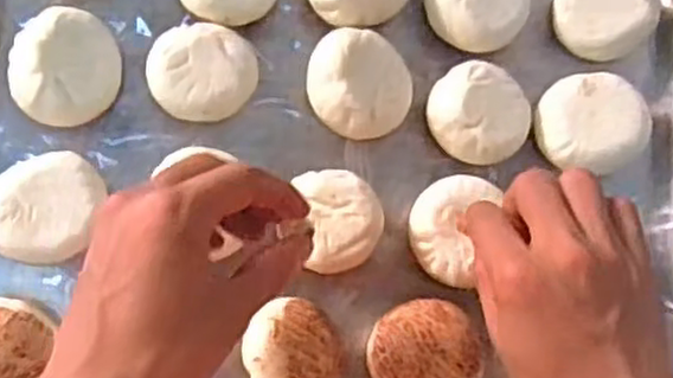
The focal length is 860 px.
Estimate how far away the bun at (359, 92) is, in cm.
46.8
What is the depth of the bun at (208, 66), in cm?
46.3
